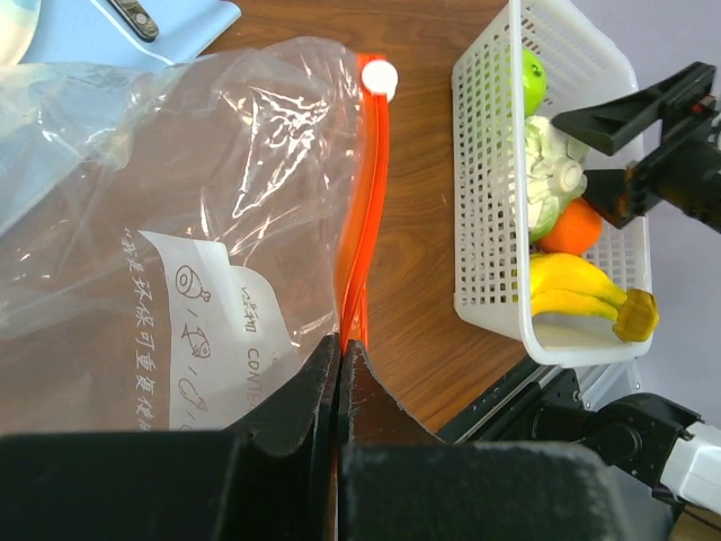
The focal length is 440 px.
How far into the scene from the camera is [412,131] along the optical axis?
0.428 metres

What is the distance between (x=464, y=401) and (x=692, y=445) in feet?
0.638

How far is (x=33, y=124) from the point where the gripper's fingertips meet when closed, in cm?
21.0

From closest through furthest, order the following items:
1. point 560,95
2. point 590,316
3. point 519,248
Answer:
point 519,248, point 590,316, point 560,95

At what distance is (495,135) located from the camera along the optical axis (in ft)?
1.276

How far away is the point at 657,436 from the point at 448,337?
20.3 centimetres

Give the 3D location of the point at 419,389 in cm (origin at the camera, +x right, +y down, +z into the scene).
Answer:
(4.8, 10.7, 40.6)

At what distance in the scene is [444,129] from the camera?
0.457m

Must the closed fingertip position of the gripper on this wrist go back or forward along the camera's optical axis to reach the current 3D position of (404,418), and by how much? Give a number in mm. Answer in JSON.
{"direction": "back", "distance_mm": 67}

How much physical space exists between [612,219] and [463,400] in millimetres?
247

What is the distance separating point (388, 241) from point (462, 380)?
164 millimetres

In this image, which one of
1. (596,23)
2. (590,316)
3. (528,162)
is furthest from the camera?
(596,23)

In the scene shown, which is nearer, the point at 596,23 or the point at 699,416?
the point at 699,416

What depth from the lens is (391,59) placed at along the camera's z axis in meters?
0.416

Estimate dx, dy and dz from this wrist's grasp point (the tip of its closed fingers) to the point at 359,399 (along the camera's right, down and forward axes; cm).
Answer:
(0.7, 0.2, -5.7)

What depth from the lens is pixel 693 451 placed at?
369 mm

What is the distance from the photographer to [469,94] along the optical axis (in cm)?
43.2

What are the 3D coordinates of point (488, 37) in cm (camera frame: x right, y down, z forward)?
(11.3, -22.1, 40.7)

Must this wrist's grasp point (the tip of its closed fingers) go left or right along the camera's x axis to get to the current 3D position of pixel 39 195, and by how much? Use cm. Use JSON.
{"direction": "left", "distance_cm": 16.3}

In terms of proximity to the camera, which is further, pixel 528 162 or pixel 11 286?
pixel 528 162

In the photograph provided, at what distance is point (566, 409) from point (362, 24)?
446 mm

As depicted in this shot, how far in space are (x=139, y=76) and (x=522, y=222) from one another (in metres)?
0.286

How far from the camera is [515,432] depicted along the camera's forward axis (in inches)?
18.95

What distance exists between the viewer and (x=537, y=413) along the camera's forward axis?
0.504 meters

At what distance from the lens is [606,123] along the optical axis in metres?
0.393

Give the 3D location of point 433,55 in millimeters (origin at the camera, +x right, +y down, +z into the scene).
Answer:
(68, -228, 456)
